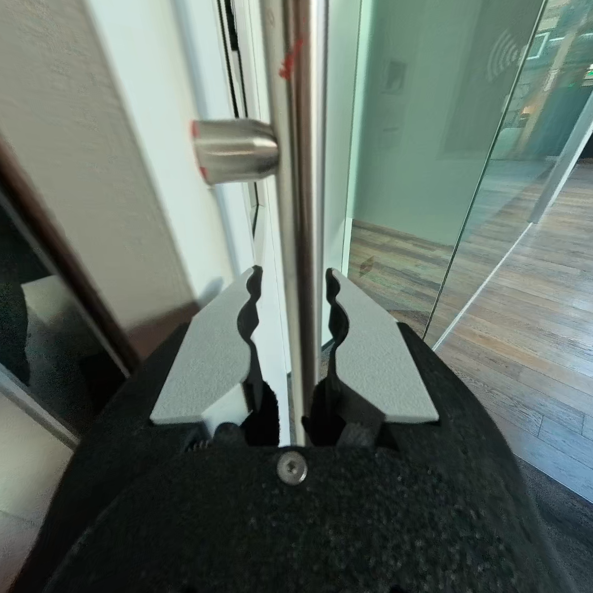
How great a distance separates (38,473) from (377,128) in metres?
1.740

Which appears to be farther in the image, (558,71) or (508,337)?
(508,337)

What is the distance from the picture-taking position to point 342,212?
1.313m

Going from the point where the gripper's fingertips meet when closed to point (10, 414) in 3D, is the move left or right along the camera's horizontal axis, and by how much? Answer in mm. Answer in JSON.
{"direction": "left", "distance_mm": 760}

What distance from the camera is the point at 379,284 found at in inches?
79.78

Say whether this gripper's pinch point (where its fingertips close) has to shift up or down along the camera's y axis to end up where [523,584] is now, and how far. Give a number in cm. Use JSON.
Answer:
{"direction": "down", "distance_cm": 5.8}

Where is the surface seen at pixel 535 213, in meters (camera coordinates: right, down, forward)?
(3.390, -1.180, 3.526)

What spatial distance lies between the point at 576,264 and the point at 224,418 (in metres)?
3.951

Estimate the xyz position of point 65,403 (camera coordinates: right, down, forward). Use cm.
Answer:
(-85.4, 39.5, 92.2)

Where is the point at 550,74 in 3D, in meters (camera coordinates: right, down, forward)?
(0.977, -0.854, 0.956)

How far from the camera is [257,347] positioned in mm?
244

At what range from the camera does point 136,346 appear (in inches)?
5.22

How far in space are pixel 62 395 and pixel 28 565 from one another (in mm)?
1251

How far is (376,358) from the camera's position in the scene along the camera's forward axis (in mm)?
79

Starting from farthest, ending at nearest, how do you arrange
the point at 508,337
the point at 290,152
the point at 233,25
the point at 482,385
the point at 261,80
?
the point at 508,337
the point at 482,385
the point at 261,80
the point at 233,25
the point at 290,152

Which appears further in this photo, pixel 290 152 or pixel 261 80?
pixel 261 80

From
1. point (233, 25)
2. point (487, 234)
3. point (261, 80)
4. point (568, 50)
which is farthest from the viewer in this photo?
point (487, 234)

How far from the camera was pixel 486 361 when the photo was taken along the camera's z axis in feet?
5.476

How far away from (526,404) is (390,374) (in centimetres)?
194.1

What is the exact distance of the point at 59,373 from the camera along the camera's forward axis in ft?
3.481

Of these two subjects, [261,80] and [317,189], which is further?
[261,80]

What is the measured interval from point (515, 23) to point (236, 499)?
1168 millimetres

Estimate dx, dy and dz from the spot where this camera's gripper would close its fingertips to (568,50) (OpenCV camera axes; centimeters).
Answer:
(108.2, -96.2, 83.6)

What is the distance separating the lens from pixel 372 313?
3.85 inches

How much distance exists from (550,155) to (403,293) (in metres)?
1.800

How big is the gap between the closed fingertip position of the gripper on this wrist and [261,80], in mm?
736

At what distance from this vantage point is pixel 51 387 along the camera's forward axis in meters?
0.866
